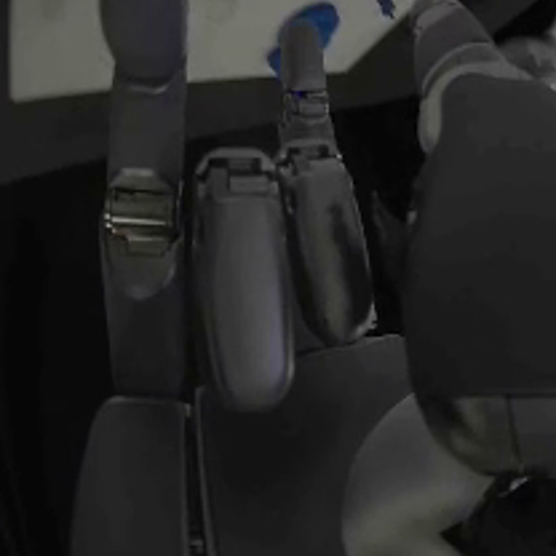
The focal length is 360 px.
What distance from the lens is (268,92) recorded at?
39.8 cm

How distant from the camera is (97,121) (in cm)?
30.0

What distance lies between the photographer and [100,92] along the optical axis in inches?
10.25

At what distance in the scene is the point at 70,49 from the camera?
20.1 centimetres

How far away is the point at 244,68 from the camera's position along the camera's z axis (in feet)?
1.037

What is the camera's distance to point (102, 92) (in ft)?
0.860

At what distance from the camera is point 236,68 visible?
31.1cm

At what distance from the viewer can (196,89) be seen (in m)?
0.322

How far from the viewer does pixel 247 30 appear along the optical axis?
263 mm
